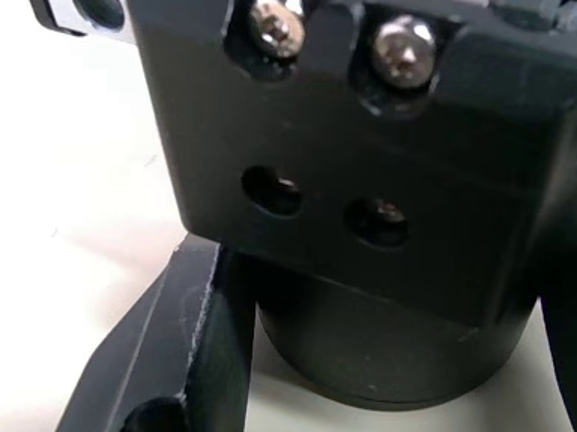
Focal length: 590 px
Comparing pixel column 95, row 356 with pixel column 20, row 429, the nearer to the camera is pixel column 95, row 356.
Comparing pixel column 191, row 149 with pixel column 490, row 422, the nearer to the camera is pixel column 191, row 149.
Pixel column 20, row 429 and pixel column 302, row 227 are 2 inches apart.
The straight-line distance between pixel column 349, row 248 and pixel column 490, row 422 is 2 inches.
